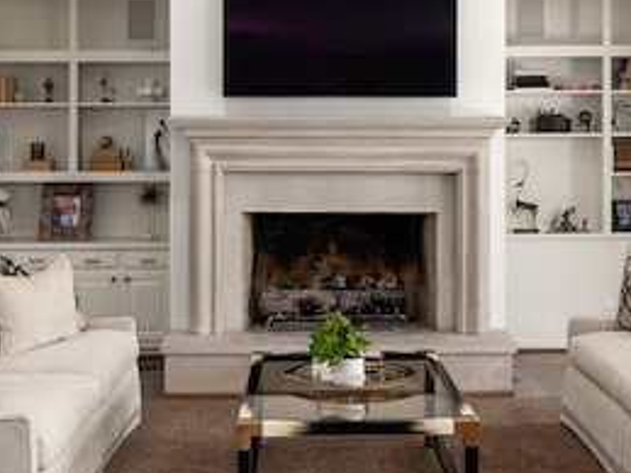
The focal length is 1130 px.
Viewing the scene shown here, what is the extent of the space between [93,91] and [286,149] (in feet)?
6.19

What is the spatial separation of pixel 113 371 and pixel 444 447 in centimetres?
151

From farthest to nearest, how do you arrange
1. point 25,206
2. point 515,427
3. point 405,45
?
point 25,206 → point 405,45 → point 515,427

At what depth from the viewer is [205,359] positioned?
21.1 ft

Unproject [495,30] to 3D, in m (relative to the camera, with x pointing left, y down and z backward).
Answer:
(-1.08, -1.23, -6.74)

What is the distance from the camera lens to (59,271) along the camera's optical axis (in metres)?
5.59

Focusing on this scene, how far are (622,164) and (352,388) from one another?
3880 mm

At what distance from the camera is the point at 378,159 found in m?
6.63

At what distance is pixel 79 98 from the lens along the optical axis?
776 centimetres

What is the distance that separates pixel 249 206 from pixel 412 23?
4.76 feet

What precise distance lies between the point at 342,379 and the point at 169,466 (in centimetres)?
94

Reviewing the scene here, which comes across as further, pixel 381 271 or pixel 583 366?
pixel 381 271

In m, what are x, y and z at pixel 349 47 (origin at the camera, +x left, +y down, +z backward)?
(-0.20, -1.11, -6.67)

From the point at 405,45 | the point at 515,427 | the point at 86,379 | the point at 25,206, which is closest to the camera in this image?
the point at 86,379

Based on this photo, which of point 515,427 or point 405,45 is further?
point 405,45

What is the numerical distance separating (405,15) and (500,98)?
2.47 feet

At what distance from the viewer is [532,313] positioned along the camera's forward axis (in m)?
7.63

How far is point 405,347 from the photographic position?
6392mm

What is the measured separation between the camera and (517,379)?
6.76 meters

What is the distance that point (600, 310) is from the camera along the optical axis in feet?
25.2

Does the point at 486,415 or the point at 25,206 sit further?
the point at 25,206

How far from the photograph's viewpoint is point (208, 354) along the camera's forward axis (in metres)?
6.41

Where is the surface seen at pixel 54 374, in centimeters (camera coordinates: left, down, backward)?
(106, 56, -466)
